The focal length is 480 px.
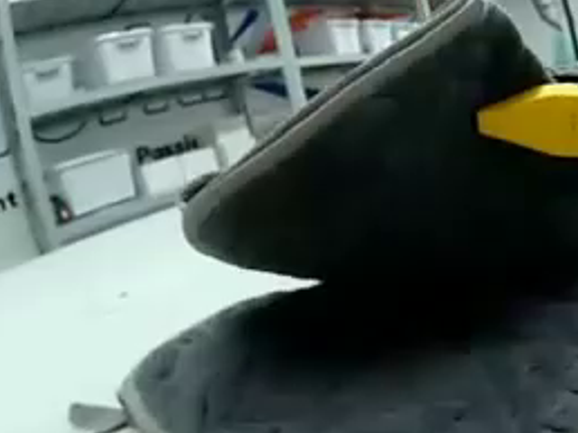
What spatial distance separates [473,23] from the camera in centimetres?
17.9

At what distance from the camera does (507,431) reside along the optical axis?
0.457 ft

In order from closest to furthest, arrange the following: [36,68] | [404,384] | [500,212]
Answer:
[404,384], [500,212], [36,68]

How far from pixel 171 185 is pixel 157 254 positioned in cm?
214.6

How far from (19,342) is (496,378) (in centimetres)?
42.6

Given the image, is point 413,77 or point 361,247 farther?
point 361,247

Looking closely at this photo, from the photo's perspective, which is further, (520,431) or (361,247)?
(361,247)

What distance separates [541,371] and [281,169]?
136 mm

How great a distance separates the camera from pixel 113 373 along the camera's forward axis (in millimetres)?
292

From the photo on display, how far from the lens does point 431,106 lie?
19.0 cm

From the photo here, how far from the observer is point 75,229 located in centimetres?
238.6

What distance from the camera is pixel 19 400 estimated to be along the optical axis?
0.908ft

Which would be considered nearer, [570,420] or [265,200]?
[570,420]

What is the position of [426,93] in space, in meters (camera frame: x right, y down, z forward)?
(0.056, -0.052, 0.187)

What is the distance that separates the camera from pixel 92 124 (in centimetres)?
271.6

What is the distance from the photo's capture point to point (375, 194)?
209mm

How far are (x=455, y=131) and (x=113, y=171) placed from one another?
254.6 cm

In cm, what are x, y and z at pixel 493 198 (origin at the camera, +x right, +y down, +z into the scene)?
(9.5, -1.0, 20.8)

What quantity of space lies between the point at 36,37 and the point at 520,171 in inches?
119.75

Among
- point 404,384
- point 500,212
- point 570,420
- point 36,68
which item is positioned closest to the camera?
point 570,420

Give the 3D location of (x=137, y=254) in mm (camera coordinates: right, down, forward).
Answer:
(-228, 53, 689)

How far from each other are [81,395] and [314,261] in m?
0.174

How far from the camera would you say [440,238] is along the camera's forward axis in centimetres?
22.1
